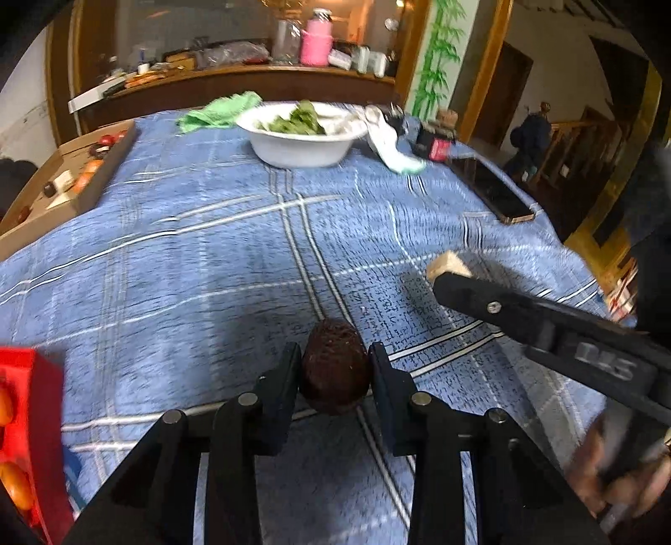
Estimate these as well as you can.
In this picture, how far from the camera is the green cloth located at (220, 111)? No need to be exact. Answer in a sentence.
The image puts the green cloth located at (220, 111) at a depth of 34 centimetres.
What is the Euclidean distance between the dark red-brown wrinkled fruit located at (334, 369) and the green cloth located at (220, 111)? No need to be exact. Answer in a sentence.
Going straight from the dark red-brown wrinkled fruit located at (334, 369) to the green cloth located at (220, 111) covers 45 centimetres.
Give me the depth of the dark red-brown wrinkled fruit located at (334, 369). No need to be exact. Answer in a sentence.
From where the picture was taken, the dark red-brown wrinkled fruit located at (334, 369) is about 10 centimetres away.
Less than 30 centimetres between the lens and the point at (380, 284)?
Yep.
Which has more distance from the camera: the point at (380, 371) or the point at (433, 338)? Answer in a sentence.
Between the point at (433, 338) and the point at (380, 371), the greater distance from the camera belongs to the point at (433, 338).
